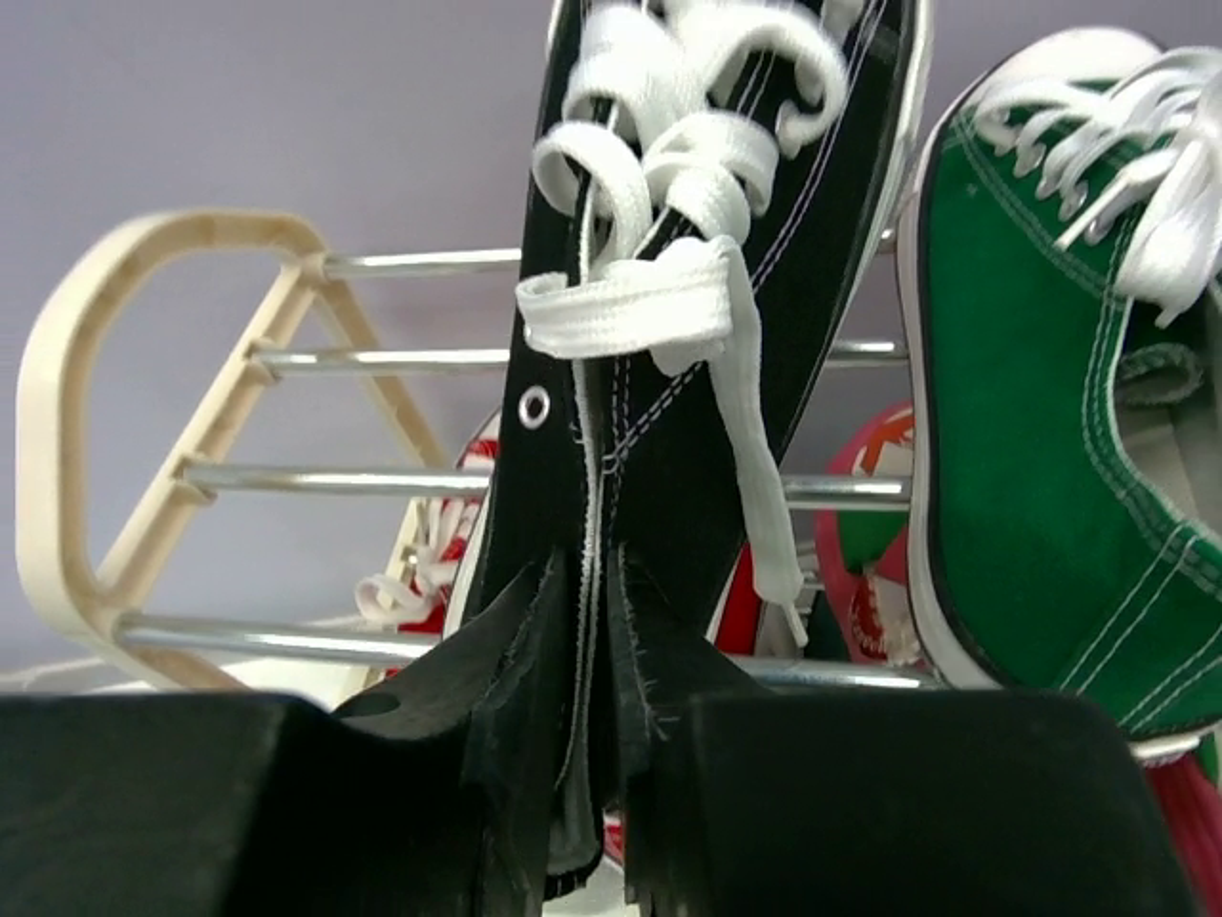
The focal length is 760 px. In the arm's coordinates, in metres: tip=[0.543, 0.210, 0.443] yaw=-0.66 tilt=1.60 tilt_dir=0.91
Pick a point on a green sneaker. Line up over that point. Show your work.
Green sneaker: at (1041, 421)
Going straight down, the gripper lands at: (588, 561)
Offset right in the image ≈ 0.099 m
Offset up in the image ≈ 0.030 m
Image right, in the arm's axes = (cos(yaw), sin(yaw)) = (cos(-0.66), sin(-0.66)) = (0.790, -0.613)
Image up, in the arm's axes = (-sin(yaw), cos(yaw)) = (0.613, 0.790)
Move = offset right · image right + offset up · image up = 0.099 · (0.790, -0.613) + 0.030 · (0.613, 0.790) = (0.097, -0.037) m
Goal = tip + move = (0.543, 0.210) + (0.097, -0.037) = (0.640, 0.173) m
Distance to move = √(0.097² + (-0.037)²) = 0.104 m
Lined up before the move (within 0.02 m)? 0.104 ≥ 0.02, so no
